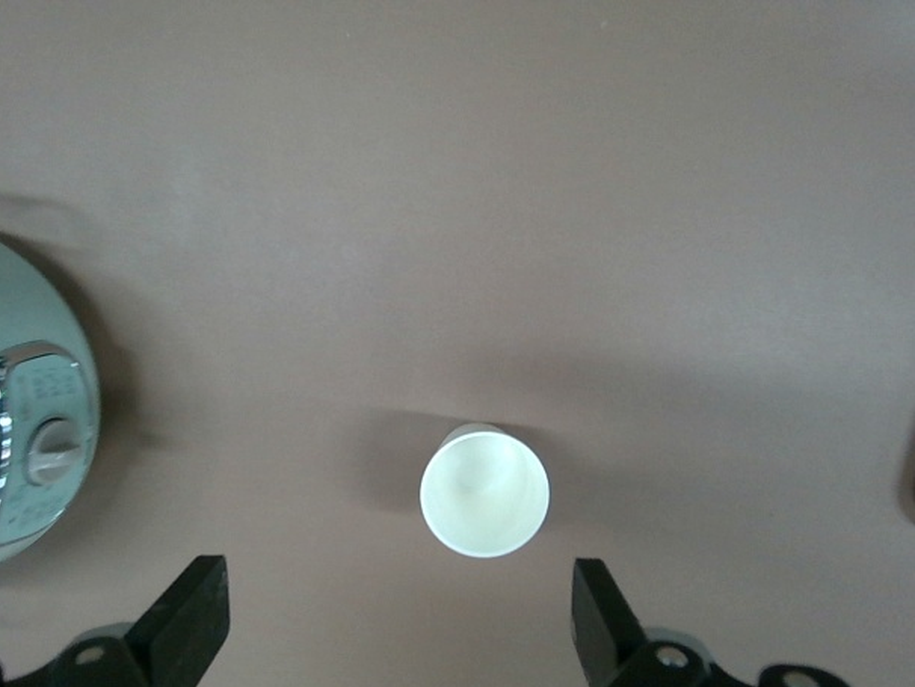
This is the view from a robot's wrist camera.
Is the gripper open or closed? Open
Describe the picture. A white cup stands on a plain greyish surface between a gripper's two black fingers, with a pale rounded appliance with a knob partly visible at the left edge.
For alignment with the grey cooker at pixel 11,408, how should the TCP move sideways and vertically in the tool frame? left by 22.4 cm; up by 2.7 cm
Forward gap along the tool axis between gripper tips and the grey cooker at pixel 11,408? 15.7 cm
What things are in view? A white cup, part of a pale appliance, black gripper fingers
